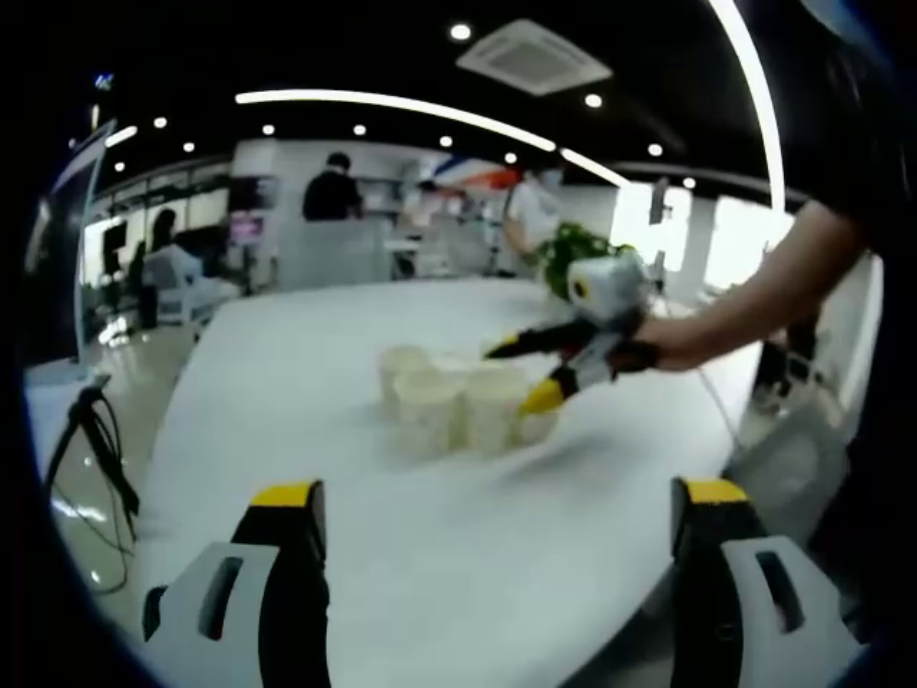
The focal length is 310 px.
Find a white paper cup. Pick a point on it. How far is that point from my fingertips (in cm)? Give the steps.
Where the fingertips would meet: pixel (484, 470), depth ≈ 12.4 cm
White paper cup: pixel (427, 393), depth ≈ 30.9 cm
Forward = object depth − fingertip depth = 30.9 − 12.4 = 18.5 cm
Right of the fingertips ≈ -6.2 cm
Down from the fingertips ≈ -0.8 cm
Distance = √(forward² + right² + down²) = √(18.5² + (-6.2)² + (-0.8)²) = 19.5 cm
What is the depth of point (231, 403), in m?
0.33
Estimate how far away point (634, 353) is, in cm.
28.7
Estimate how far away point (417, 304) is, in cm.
90.1
